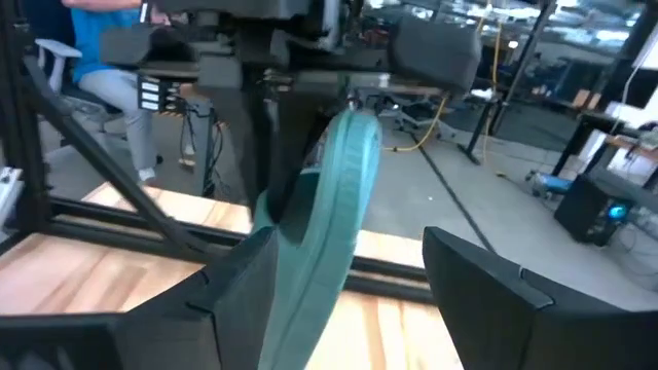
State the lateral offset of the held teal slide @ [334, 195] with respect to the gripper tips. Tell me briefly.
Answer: Maybe 0.7 cm left.
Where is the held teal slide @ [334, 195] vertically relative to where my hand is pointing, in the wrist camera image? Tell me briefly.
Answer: Offset is 0.3 cm up.
